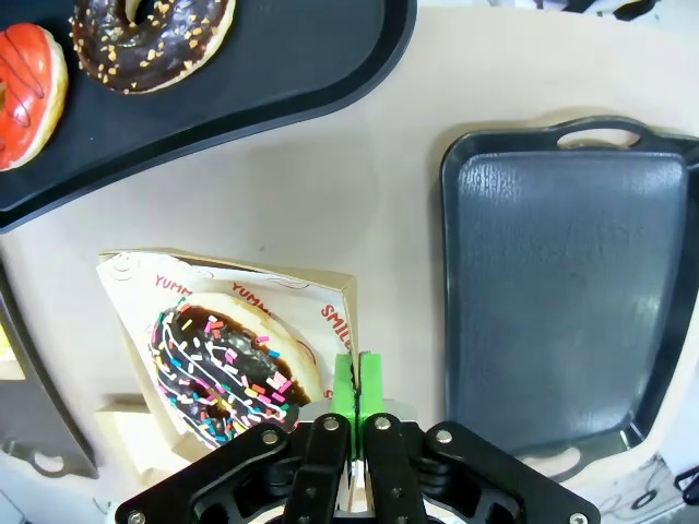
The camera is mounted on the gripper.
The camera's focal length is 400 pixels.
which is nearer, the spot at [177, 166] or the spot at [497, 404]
The spot at [177, 166].
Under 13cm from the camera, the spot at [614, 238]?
No.
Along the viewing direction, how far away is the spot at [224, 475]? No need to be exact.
Roughly 8cm.
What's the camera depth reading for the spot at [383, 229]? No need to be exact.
Roughly 31cm.
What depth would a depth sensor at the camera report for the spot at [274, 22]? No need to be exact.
Roughly 25cm.
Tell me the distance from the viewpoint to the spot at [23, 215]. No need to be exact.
Roughly 31cm.
